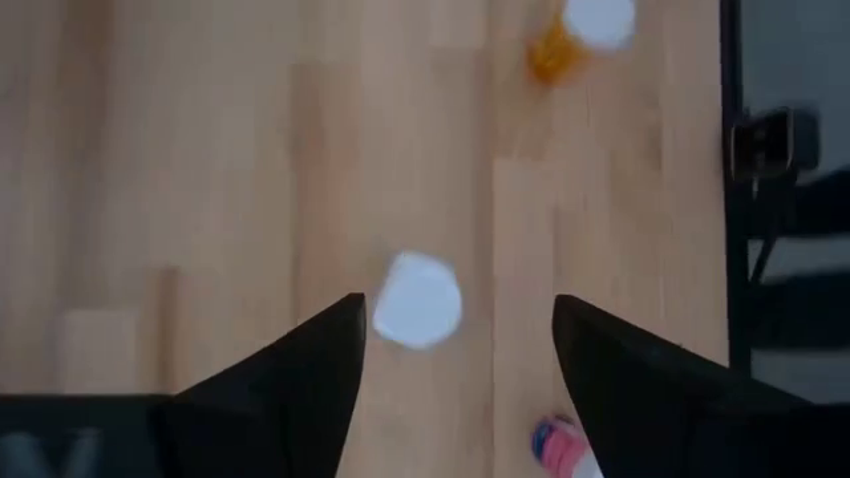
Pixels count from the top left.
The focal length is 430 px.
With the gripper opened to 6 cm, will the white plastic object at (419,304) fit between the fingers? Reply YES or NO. YES
